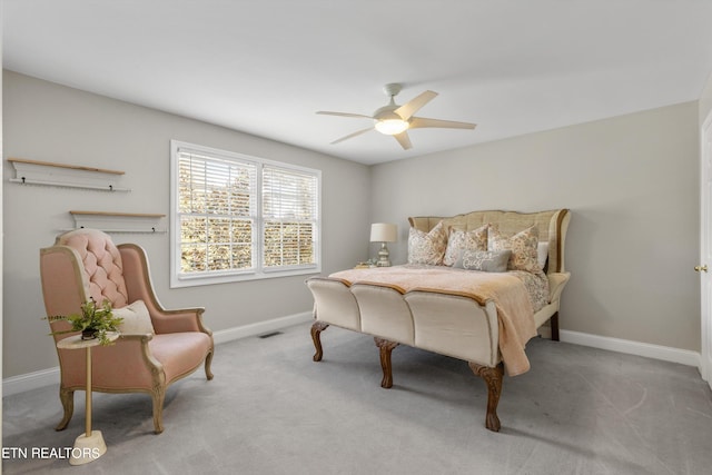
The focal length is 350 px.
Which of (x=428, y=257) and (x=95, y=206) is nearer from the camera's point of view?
(x=95, y=206)

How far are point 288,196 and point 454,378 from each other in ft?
10.2

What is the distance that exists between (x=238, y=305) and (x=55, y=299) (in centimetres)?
204

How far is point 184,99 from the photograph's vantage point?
10.7 ft

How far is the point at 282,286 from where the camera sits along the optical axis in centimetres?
469

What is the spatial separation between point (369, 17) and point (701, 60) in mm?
2555

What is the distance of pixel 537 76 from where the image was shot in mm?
2832

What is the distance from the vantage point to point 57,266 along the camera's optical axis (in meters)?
2.28

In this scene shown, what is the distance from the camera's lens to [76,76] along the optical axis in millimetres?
2818

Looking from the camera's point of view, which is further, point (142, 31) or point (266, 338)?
point (266, 338)

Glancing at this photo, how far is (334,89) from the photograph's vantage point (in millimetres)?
3061

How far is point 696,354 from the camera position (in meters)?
3.25

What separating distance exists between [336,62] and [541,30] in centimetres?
140

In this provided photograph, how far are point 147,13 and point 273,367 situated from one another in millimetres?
2860

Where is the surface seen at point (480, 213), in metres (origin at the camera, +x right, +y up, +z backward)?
(1.66, 0.33, -4.63)

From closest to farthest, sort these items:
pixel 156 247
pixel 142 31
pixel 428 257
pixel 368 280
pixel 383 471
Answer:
1. pixel 383 471
2. pixel 142 31
3. pixel 368 280
4. pixel 156 247
5. pixel 428 257

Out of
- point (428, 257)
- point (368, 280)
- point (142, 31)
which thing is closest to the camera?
point (142, 31)

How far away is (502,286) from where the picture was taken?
8.70ft

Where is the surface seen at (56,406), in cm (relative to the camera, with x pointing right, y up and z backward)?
(-220, -124, -254)

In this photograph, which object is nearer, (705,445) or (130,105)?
(705,445)

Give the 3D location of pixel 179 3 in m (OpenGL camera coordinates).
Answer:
(-1.02, 1.35, -2.00)

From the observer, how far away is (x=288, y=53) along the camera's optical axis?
8.22 ft

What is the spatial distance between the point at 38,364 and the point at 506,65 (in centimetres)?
447
